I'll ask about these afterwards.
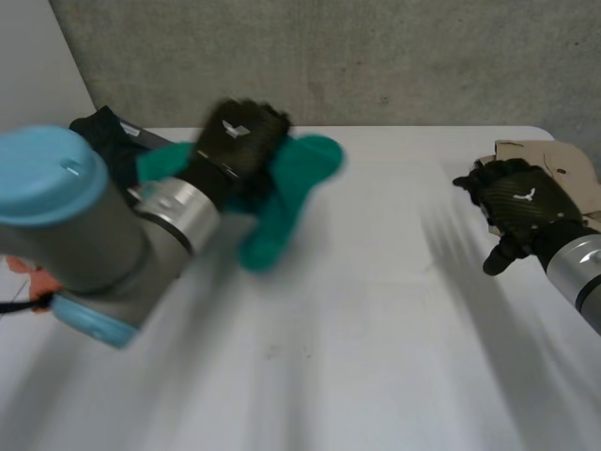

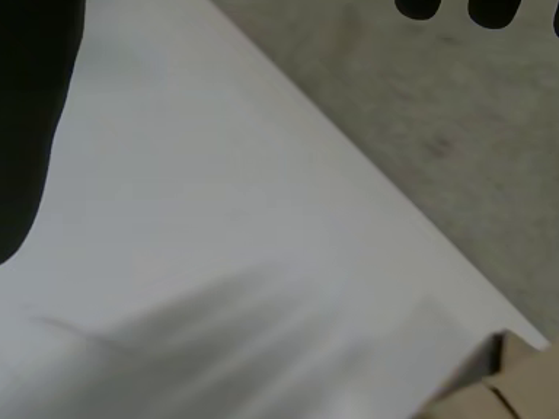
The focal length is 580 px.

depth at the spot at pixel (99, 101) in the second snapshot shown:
0.400 m
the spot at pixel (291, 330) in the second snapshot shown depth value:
0.344 m
